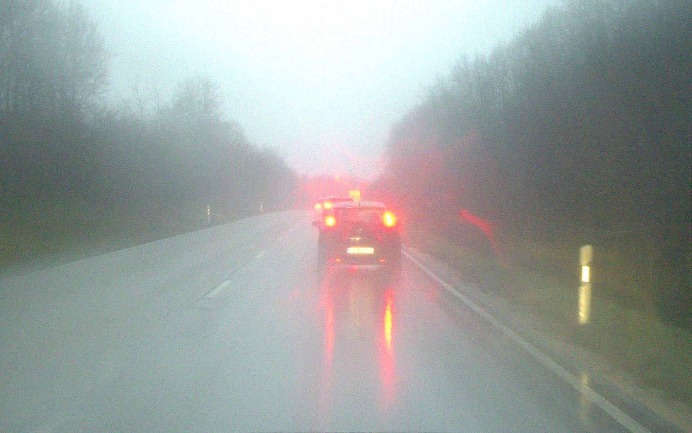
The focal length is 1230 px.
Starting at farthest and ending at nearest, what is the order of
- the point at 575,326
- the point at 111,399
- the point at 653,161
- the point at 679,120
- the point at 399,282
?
the point at 679,120 → the point at 653,161 → the point at 399,282 → the point at 575,326 → the point at 111,399

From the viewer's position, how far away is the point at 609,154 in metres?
31.0

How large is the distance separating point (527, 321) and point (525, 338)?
8.75ft

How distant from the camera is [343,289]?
23.5 metres

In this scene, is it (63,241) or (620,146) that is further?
(63,241)

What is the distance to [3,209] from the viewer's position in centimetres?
3643

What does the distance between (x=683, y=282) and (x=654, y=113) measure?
279 inches

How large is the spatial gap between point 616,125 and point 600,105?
33.2 inches

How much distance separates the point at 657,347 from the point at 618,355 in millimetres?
517

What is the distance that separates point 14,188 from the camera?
39713mm

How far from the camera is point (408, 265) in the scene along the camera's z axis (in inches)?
925

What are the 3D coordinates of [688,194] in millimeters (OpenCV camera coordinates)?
(6838, -351, 24511)

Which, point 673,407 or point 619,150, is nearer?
point 673,407

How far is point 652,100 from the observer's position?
1172 inches

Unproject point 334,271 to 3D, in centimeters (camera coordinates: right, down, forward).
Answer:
(-17, 112, 2352)

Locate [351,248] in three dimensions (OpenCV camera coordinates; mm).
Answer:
(140, 694, 23513)

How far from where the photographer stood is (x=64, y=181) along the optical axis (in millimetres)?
46690

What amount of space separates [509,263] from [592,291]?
1293cm

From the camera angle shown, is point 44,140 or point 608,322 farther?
point 44,140

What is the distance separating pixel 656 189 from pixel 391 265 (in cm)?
590

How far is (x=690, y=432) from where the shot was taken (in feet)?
27.3

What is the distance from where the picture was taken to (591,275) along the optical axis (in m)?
14.4

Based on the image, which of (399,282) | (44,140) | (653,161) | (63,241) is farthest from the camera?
(44,140)
